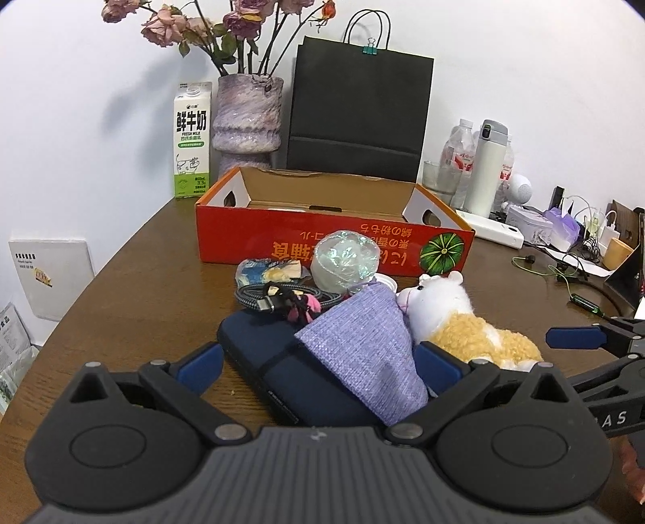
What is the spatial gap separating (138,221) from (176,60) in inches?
16.07

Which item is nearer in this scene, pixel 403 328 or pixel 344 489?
pixel 344 489

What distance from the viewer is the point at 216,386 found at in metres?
0.194

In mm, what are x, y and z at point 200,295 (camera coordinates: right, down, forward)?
(-120, 26, 285)

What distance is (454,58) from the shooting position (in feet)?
1.739

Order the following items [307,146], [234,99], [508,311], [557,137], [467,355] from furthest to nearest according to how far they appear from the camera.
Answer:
[557,137]
[307,146]
[234,99]
[508,311]
[467,355]

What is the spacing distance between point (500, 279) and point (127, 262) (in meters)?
0.511

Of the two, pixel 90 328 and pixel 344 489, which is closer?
pixel 344 489

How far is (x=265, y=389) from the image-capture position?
173mm

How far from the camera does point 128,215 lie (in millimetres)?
653

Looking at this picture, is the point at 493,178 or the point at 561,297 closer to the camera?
the point at 561,297

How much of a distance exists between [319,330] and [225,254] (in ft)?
0.656

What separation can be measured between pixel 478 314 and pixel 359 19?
625 mm

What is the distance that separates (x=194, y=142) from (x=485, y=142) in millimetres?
575

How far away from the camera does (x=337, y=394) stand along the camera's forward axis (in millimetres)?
164

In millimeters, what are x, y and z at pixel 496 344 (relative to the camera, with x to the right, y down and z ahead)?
(121, 52, 177)

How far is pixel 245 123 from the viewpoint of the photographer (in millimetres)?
471

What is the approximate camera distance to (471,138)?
59.8 cm

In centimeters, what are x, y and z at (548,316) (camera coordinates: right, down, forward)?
(30.3, 6.3, 31.4)

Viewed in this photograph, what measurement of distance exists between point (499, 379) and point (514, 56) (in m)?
0.858

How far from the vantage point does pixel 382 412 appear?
0.148 m

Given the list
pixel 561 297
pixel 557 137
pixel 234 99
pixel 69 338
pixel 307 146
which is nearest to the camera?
pixel 69 338

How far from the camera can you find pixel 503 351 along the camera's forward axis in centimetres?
17.7
